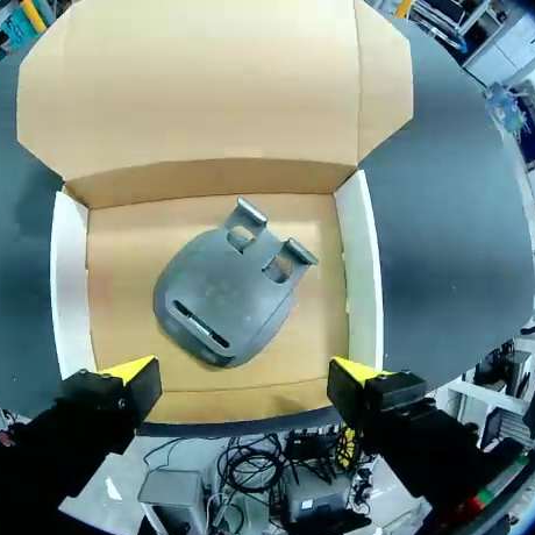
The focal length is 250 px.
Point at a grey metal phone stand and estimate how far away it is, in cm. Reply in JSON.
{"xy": [220, 297], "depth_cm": 13.8}
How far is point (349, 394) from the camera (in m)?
0.080
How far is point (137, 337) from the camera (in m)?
0.152
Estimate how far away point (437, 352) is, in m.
0.170
